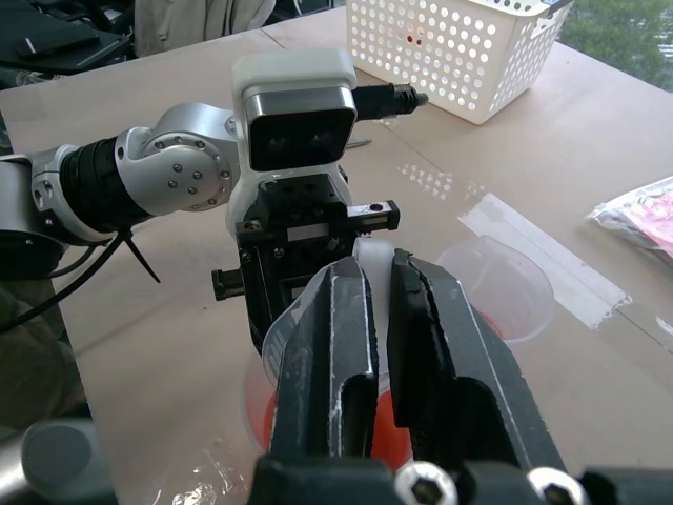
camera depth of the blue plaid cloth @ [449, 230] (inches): No blue plaid cloth visible.
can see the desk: YES.
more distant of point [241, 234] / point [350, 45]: point [350, 45]
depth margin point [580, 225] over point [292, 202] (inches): 7.5
